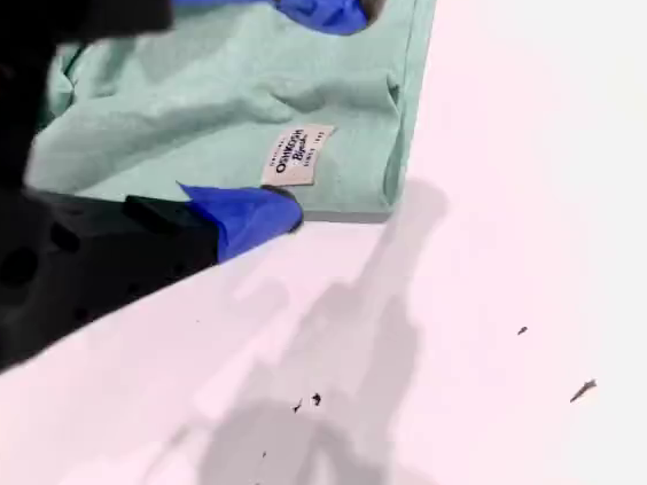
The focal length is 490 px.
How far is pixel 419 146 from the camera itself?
0.153 meters

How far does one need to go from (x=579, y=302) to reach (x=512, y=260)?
0.76 inches

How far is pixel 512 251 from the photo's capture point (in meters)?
0.130

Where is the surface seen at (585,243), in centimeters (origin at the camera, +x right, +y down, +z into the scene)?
(6.5, 0.0, 12.1)

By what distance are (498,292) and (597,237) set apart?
2.8cm

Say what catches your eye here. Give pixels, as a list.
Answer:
- small white label (297, 155)

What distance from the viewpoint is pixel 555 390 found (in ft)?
0.382

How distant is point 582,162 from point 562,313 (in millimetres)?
44

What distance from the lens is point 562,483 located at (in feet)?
0.367

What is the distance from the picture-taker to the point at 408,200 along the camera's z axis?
150 mm

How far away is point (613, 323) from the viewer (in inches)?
4.49

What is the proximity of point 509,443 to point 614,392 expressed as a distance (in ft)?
0.089

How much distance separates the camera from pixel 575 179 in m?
0.127

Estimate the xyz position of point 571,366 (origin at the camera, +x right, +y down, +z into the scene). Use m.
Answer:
(0.059, 0.032, 0.116)

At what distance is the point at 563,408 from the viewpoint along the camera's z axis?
11.5cm
